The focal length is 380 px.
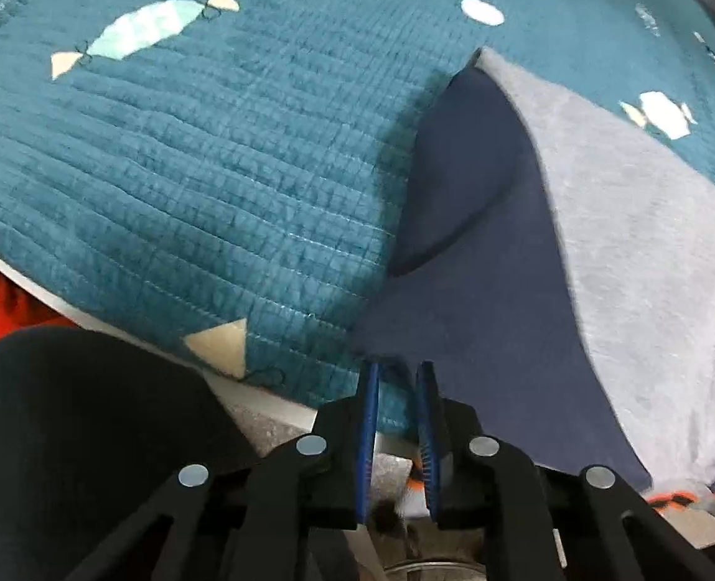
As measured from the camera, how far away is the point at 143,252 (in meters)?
0.19

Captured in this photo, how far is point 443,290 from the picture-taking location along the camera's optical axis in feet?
0.60

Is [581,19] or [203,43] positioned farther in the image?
[581,19]

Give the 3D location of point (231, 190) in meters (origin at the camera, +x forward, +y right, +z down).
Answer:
(0.204, -0.072, -0.056)

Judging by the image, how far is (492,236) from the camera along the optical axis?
185mm

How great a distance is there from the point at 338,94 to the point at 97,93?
7.16 inches

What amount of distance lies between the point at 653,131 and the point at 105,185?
1.547 feet

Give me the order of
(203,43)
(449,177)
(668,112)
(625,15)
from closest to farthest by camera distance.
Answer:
(449,177) < (203,43) < (668,112) < (625,15)

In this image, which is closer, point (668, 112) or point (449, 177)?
point (449, 177)

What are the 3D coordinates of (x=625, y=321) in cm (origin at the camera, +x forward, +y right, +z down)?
(20.2, 17.1, 2.2)

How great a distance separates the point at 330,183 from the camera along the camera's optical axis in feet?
0.70

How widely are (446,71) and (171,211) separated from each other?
21.3 cm

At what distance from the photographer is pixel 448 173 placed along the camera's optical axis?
0.19m

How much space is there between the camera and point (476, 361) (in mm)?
175

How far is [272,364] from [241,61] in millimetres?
202

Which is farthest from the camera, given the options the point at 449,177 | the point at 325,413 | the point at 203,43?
the point at 203,43

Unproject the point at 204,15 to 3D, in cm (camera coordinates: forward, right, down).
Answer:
(23.1, -13.0, -21.7)

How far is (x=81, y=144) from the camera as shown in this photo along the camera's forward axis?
7.69 inches

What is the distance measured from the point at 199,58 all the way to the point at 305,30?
82mm

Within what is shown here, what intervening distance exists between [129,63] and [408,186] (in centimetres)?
23.2

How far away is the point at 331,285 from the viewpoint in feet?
0.66

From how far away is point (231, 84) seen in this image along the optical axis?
21.9 cm

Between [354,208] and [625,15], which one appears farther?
[625,15]
